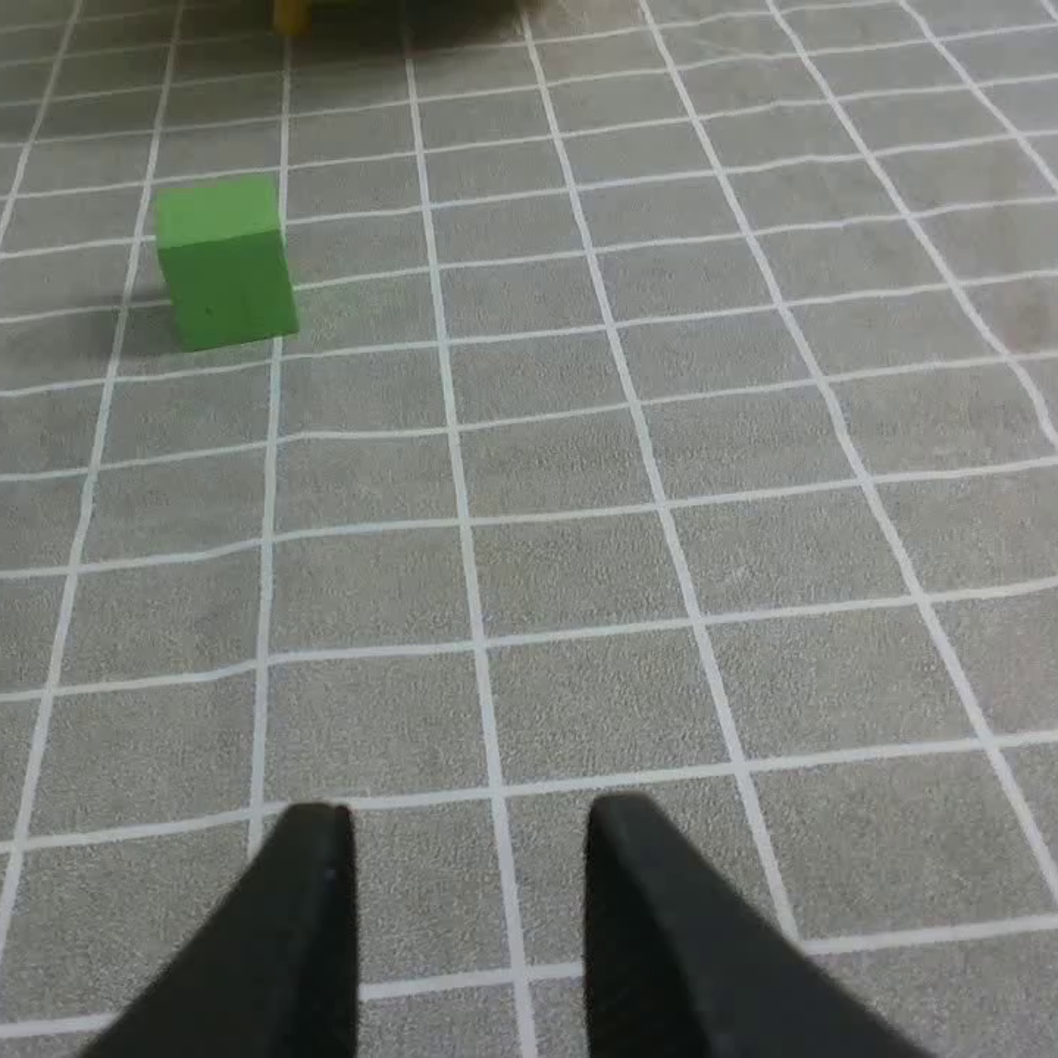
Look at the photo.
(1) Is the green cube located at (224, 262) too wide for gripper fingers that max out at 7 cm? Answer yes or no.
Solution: No
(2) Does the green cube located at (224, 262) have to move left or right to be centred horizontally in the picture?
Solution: right
